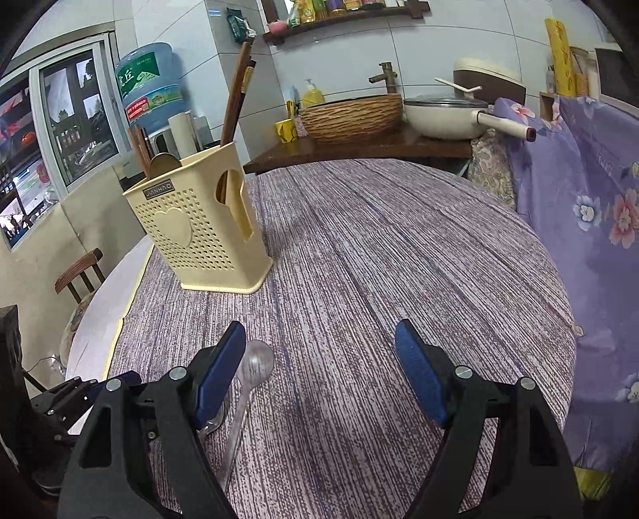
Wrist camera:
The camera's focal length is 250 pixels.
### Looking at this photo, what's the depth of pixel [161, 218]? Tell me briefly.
I'd say 8.7 in.

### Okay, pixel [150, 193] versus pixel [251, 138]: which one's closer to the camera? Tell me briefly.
Pixel [150, 193], it seems.

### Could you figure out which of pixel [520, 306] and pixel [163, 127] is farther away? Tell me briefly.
Pixel [163, 127] is further away.

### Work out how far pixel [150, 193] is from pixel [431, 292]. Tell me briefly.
It's about 11.6 in.

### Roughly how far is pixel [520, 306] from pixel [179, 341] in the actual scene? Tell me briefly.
Best guess: 13.7 in.

